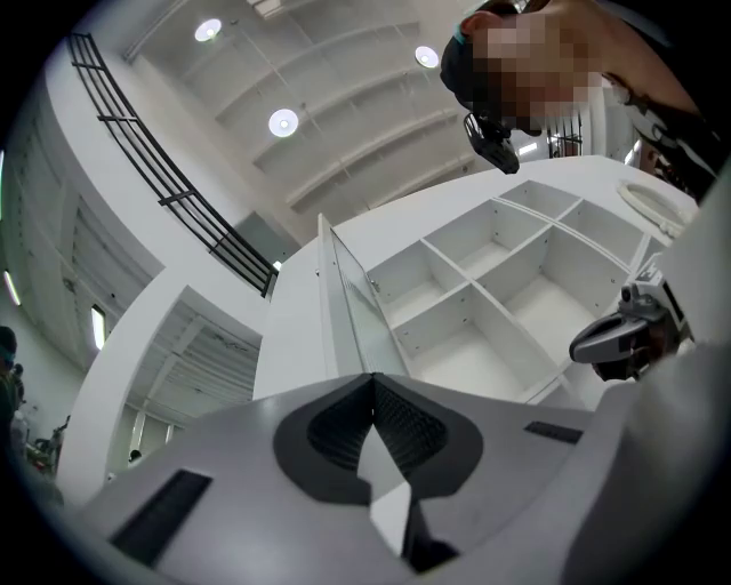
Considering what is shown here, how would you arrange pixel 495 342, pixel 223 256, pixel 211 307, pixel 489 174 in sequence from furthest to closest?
pixel 223 256
pixel 489 174
pixel 211 307
pixel 495 342

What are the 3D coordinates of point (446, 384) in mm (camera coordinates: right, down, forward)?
(262, 327, 527)

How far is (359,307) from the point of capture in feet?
1.089

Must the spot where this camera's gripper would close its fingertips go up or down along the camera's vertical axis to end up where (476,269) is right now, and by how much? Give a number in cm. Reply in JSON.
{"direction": "up", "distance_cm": 15.6}

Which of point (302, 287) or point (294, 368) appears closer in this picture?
point (294, 368)

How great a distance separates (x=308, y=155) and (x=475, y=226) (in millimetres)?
4418

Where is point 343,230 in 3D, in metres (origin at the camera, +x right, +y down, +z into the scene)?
(-0.314, -0.696, 1.908)

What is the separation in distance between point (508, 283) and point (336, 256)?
59.1 cm

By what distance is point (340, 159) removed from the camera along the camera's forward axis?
3.612 m

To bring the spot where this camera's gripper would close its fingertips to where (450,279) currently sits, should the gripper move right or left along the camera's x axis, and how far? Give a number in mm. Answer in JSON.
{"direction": "right", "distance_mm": 287}

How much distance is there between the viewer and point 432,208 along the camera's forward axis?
4.253 feet

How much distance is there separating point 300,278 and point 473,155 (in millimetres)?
6165

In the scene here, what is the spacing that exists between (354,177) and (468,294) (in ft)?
15.209

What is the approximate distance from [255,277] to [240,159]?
2.965 meters

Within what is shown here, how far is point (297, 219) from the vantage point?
416.3 cm

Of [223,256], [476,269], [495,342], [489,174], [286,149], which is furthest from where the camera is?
[286,149]

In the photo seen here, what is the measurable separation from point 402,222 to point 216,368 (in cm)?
289.6

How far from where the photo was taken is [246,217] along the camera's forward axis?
269.3cm

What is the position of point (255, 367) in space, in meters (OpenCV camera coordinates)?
(-1.523, 1.017, 1.920)

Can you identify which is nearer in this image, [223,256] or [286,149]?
[223,256]

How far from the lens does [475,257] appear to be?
78.4 cm

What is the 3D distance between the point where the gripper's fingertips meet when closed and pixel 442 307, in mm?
429

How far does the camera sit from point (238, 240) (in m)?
1.898

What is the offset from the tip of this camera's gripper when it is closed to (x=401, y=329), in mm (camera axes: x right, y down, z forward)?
(83, 62, 386)

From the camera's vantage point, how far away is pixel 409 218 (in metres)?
1.351

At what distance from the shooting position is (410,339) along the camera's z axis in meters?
0.549
